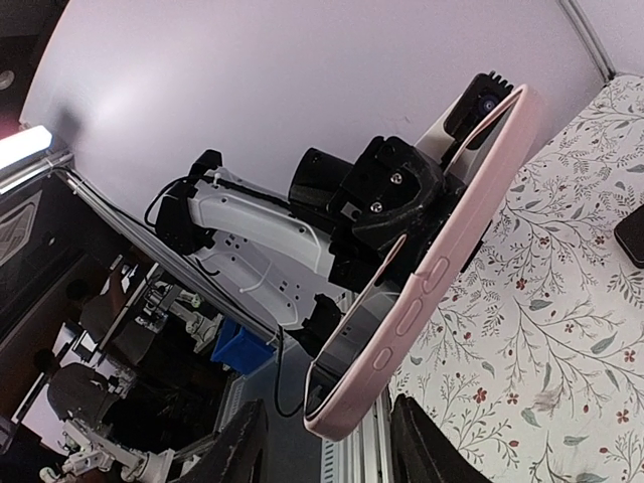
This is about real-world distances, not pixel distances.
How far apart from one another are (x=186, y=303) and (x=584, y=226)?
4.491 ft

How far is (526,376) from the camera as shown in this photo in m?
0.32

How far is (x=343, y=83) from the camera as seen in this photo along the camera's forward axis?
0.58m

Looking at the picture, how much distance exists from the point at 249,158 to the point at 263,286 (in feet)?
0.97

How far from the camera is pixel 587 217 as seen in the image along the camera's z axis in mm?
379

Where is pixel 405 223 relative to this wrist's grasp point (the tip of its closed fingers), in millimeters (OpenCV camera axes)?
(36, -60, 64)

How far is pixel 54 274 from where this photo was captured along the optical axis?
11.305 feet

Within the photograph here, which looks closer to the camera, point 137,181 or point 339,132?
point 339,132

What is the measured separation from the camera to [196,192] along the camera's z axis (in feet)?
1.20

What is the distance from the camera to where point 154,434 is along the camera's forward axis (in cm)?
256.5

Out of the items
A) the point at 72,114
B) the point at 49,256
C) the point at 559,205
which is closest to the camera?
the point at 559,205

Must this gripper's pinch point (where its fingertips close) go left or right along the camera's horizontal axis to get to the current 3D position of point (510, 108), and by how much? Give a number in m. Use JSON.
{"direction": "right", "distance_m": 0.070}

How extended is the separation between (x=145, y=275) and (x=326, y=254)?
2.374 ft

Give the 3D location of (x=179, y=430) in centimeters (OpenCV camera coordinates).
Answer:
(-139.3, 183.4, 276.5)

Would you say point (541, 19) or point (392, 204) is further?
point (541, 19)

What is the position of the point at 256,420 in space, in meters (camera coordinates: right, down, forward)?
(-0.019, 0.051, 0.087)

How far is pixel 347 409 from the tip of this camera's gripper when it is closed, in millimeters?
11

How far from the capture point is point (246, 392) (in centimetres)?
83.4

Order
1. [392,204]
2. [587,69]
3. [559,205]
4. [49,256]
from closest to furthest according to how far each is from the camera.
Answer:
[392,204]
[559,205]
[587,69]
[49,256]

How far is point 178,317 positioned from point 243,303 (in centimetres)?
68.1

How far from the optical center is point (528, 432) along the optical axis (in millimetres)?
275

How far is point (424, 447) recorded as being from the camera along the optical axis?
0.214 feet

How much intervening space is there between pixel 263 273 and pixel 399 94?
40.4 cm

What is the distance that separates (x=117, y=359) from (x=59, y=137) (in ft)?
9.80

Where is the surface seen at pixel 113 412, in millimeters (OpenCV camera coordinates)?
(-1819, 1484, 2321)

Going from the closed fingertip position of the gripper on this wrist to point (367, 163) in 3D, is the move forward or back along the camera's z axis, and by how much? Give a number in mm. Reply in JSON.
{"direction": "forward", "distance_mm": 126}

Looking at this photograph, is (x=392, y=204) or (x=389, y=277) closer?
(x=389, y=277)
